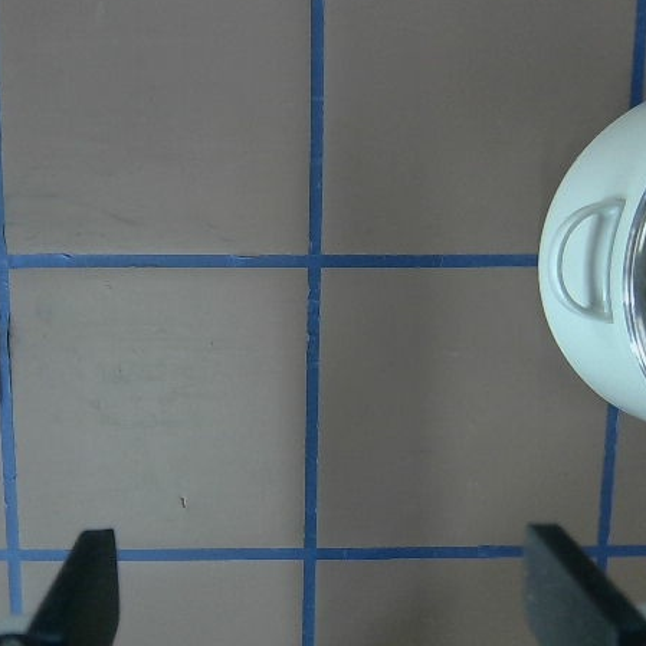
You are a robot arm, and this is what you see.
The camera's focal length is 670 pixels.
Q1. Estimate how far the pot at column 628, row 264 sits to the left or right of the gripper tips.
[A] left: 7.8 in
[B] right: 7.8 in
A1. [B] right: 7.8 in

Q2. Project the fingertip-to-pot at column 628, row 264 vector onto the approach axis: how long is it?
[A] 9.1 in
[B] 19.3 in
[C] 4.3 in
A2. [A] 9.1 in

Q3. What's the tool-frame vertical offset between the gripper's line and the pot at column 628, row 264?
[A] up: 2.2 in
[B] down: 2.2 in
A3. [A] up: 2.2 in

